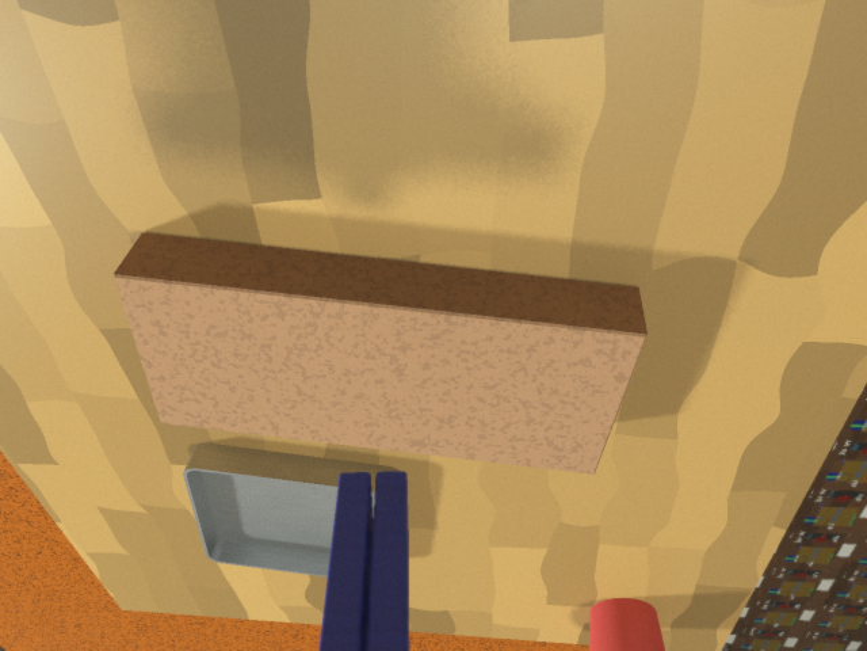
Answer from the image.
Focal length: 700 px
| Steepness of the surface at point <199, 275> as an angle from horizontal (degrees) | 90 |
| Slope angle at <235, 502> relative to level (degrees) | 0 |
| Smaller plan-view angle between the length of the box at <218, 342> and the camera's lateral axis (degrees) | 4 |
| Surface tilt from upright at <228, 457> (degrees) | 0 |
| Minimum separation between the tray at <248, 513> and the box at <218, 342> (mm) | 45 |
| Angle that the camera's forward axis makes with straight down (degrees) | 43 |
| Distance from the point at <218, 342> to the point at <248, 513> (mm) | 157 |
